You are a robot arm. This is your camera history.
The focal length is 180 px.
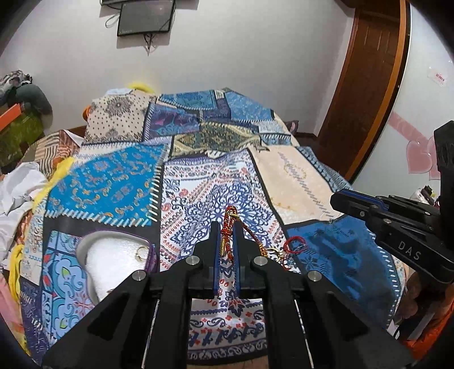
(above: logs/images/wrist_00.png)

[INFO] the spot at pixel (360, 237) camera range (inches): 7.7
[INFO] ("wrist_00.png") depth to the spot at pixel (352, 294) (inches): 4.5
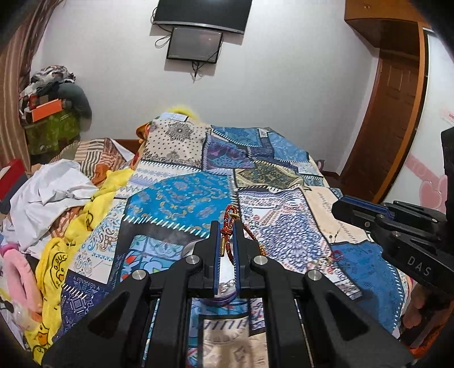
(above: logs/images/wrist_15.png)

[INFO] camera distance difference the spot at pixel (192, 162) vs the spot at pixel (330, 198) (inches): 5.0
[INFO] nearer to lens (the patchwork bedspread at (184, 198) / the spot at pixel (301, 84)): patchwork bedspread at (184, 198)
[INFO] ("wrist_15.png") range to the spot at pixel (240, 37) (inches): 41.5
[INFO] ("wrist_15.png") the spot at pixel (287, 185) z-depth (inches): 19.2
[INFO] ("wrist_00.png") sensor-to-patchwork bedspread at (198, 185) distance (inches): 11.3
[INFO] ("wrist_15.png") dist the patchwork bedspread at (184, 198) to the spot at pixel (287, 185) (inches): 11.6
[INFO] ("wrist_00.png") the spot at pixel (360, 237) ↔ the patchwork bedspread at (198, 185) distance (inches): 10.8
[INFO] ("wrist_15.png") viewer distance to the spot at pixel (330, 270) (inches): 8.5
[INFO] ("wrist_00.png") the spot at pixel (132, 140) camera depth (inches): 17.9
